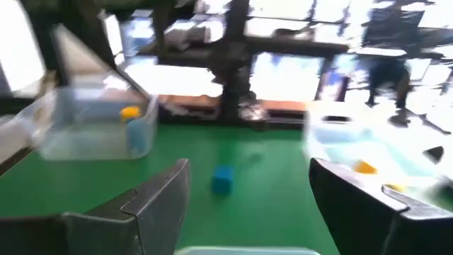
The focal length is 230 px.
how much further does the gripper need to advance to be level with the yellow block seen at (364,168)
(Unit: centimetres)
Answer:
around 23.8 centimetres
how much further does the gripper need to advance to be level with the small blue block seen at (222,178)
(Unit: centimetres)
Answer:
around 19.5 centimetres
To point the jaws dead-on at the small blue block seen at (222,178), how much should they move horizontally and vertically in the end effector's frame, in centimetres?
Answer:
left 2.4 centimetres, down 13.0 centimetres
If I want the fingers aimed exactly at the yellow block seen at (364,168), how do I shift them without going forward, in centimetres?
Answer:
right 20.8 centimetres, down 14.0 centimetres
